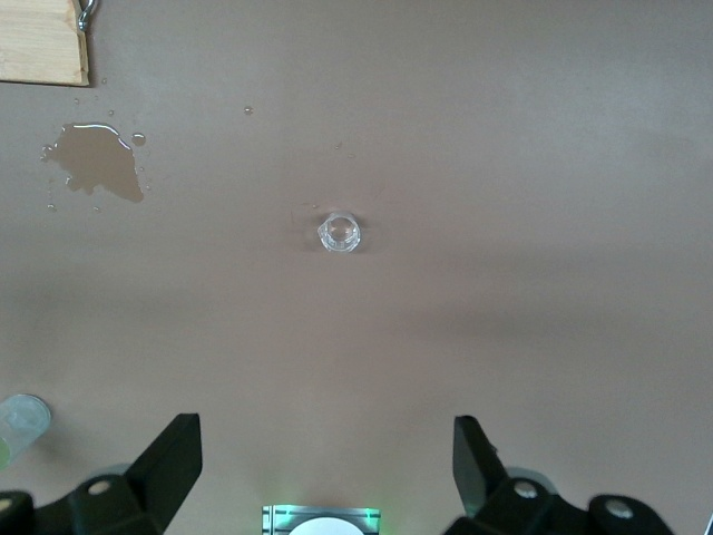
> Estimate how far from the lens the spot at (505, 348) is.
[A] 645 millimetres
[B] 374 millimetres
[A]
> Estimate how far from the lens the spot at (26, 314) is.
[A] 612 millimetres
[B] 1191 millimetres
[A]
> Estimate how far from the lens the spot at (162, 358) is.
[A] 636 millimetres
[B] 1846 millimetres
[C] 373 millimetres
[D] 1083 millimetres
[A]
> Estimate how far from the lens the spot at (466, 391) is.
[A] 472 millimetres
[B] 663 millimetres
[B]
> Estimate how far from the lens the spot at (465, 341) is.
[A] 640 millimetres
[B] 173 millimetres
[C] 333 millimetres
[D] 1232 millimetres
[A]
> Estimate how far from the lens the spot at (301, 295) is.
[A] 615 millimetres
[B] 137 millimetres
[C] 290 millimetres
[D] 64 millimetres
[A]
